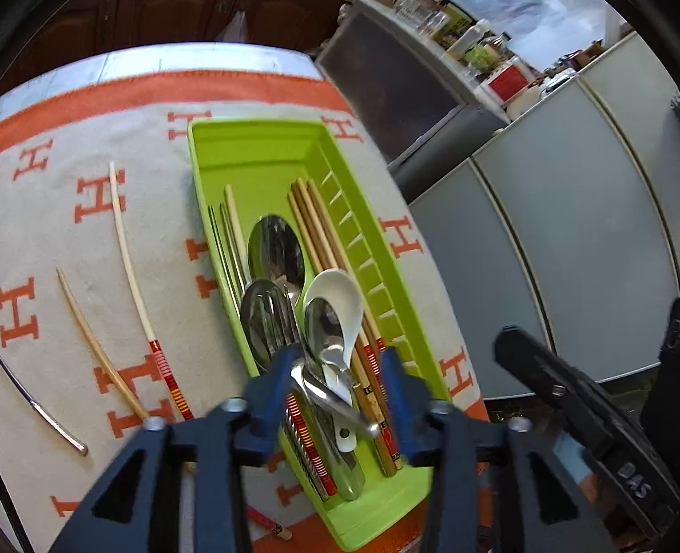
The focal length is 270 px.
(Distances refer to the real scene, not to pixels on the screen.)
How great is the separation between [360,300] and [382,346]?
0.045m

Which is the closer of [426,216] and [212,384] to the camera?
[212,384]

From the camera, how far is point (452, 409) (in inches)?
2.94

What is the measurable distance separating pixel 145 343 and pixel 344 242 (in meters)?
0.166

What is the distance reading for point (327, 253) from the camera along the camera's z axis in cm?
21.2

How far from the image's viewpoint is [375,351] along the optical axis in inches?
7.91

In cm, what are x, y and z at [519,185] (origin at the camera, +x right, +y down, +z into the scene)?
(36.0, -18.5, 44.1)

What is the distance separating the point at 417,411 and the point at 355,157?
275 mm

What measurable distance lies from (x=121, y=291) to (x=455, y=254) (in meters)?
0.624

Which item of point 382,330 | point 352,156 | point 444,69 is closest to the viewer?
point 382,330

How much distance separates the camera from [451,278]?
2.035 ft

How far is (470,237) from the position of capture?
559 millimetres

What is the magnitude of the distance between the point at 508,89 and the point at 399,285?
0.713m

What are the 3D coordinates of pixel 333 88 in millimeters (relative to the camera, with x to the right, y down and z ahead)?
(-8, -276, 332)

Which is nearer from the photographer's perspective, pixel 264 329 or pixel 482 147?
pixel 264 329

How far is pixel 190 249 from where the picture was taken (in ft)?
0.552

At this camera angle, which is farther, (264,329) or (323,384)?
(323,384)

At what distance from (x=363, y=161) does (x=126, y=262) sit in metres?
0.255

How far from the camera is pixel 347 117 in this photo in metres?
0.315

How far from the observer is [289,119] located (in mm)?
195

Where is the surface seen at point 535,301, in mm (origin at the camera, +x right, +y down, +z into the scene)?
(403, 47, 457)

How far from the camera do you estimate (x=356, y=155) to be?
0.947ft

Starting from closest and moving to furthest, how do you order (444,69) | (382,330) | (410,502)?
(410,502), (382,330), (444,69)
